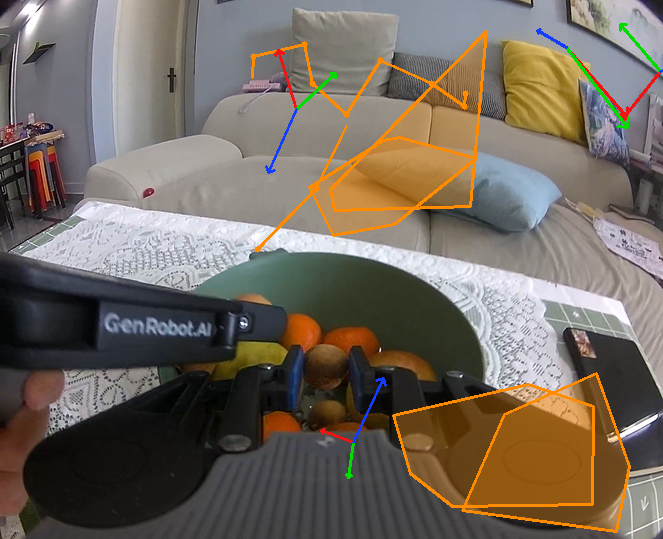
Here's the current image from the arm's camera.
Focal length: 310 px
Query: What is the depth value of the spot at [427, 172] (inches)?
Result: 23.9
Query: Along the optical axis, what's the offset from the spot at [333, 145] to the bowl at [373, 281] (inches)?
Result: -33.8
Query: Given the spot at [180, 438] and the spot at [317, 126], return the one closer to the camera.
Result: spot at [180, 438]
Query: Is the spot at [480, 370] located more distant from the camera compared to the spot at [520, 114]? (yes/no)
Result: No
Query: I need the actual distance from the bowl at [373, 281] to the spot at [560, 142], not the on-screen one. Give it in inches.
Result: 47.6
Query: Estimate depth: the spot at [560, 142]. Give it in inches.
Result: 34.5
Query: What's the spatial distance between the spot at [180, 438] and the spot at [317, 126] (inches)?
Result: 48.4
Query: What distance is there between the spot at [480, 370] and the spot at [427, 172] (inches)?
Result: 21.4
